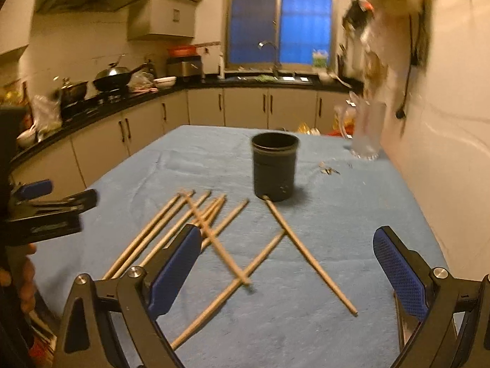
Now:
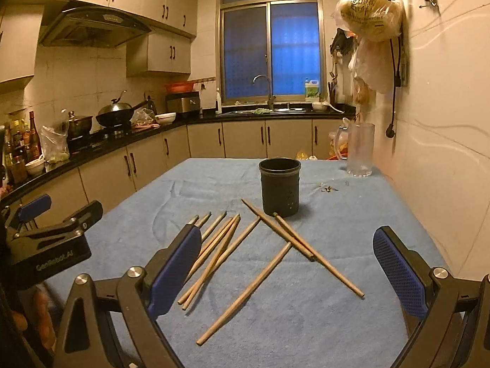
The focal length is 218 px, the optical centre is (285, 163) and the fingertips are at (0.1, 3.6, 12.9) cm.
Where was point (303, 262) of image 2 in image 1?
[291, 262]
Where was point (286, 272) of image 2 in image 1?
[271, 274]
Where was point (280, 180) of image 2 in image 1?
[273, 160]
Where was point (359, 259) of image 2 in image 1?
[356, 262]
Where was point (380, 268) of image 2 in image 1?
[378, 271]
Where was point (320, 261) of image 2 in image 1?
[311, 263]
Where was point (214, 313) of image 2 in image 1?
[185, 318]
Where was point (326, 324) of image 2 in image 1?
[310, 345]
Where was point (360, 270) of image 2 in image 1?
[355, 277]
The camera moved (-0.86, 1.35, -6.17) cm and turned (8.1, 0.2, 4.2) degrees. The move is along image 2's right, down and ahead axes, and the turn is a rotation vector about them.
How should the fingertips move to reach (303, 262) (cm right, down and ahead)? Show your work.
In image 1: (291, 262)
Lens distortion: small
Corrected for the turn = (291, 262) rotated by (-8.1, -0.2, -4.2) degrees = (300, 301)
Parallax in y = 301 − 262 = 39 px
Pixels from centre = 301 − 163 = 138 px
Depth = (focal length × move down − pixels from centre × move ahead) / parallax = (218 × 1.35 − 138 × (-6.17)) / 39 = (294.3 − (-851.46)) / 39 = 1145.76 / 39 = 29.4 cm
Right of the camera ≈ 2.5 cm
Down from the camera ≈ 14.4 cm
Offset = (right, down, depth) − fingertips = (2.5, 14.4, 29.4) − (0.1, 3.6, 12.9) = (2.4, 10.8, 16.5) cm
Is that point where the fingertips would close? no
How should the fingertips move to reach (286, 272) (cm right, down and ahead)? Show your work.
In image 1: (271, 274)
Lens distortion: large, but it has little effect on this depth
Corrected for the turn = (271, 274) rotated by (-8.1, -0.2, -4.2) degrees = (279, 317)
Parallax in y = 317 − 272 = 45 px
Pixels from centre = 317 − 163 = 154 px
Depth = (focal length × move down − pixels from centre × move ahead) / parallax = (218 × 1.35 − 154 × (-6.17)) / 45 = (294.3 − (-950.18)) / 45 = 1244.48 / 45 = 27.7 cm
Right of the camera ≈ 0.1 cm
Down from the camera ≈ 15.1 cm
Offset = (right, down, depth) − fingertips = (0.1, 15.1, 27.7) − (0.1, 3.6, 12.9) = (0.0, 11.5, 14.8) cm
Is that point where the fingertips would close? no
